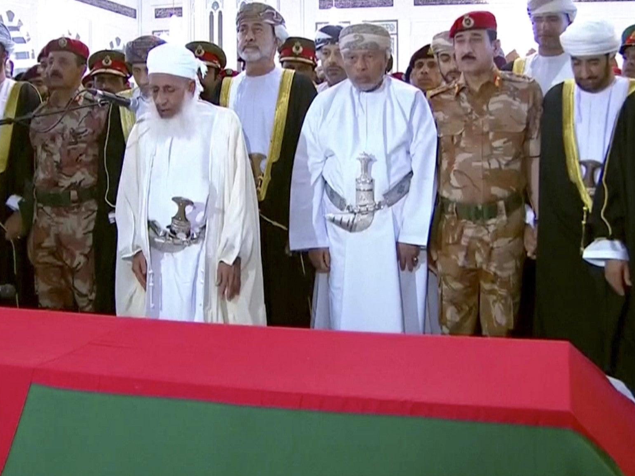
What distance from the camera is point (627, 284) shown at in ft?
8.31

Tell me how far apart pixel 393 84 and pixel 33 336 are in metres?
1.77

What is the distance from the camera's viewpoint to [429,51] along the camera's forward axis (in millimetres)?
4154

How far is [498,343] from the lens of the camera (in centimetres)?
154

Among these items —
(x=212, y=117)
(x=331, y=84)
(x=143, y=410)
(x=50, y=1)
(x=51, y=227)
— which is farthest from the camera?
(x=50, y=1)

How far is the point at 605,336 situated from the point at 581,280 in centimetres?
21

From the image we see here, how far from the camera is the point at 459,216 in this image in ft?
9.27

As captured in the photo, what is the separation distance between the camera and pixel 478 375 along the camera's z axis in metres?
1.29

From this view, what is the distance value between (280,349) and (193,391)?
11.7 inches

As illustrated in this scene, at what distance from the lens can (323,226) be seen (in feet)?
9.83

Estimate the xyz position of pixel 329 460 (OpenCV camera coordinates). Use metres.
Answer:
(0.02, 0.31, 1.12)

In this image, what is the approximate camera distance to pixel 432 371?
1.32 m

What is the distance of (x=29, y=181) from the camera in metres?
3.44

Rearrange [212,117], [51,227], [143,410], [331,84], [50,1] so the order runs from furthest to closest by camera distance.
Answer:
[50,1] > [331,84] > [51,227] > [212,117] > [143,410]

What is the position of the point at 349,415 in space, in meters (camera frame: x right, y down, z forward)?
(0.05, 0.26, 1.15)

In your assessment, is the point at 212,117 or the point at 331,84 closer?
the point at 212,117

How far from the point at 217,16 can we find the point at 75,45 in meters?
5.23

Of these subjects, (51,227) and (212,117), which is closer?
(212,117)

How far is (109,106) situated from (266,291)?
104 centimetres

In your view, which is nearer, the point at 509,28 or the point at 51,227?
the point at 51,227

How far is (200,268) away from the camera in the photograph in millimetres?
2697

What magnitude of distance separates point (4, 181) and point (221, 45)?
17.3 ft

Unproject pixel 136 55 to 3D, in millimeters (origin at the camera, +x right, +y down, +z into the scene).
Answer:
(-897, -902, 3904)
